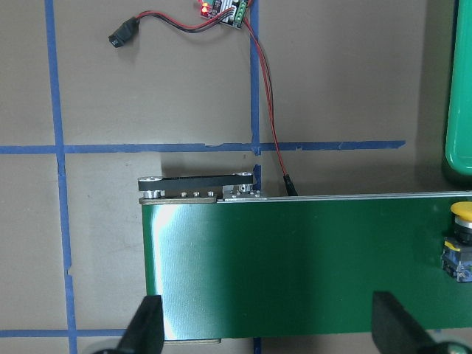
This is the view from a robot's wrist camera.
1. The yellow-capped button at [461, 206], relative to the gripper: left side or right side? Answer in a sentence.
Pretty sure it's right.
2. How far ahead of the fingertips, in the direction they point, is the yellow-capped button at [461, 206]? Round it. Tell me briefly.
20 centimeters in the pointing direction.
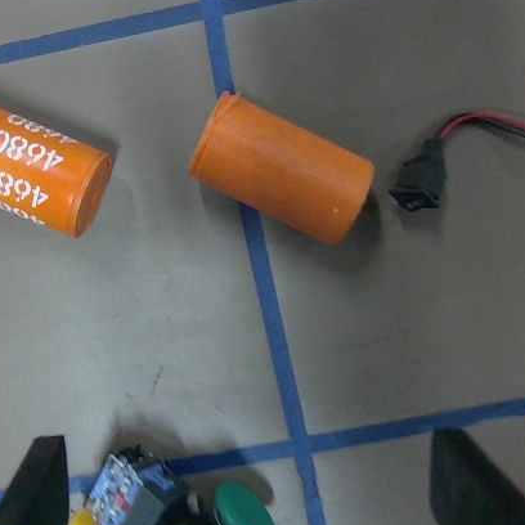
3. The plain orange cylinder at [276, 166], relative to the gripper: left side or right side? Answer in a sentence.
Pretty sure it's right.
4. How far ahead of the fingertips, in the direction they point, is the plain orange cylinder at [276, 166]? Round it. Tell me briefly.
12 centimeters in the pointing direction.
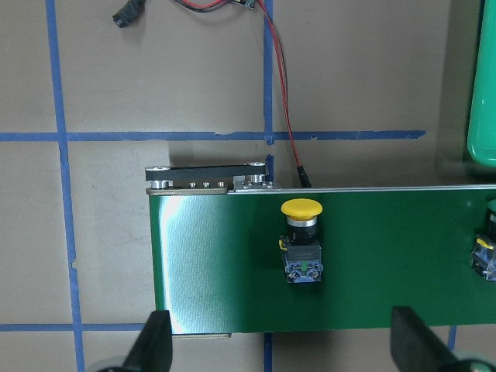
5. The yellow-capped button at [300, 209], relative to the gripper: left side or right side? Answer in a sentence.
Pretty sure it's right.
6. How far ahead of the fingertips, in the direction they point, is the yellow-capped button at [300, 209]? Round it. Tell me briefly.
18 centimeters in the pointing direction.
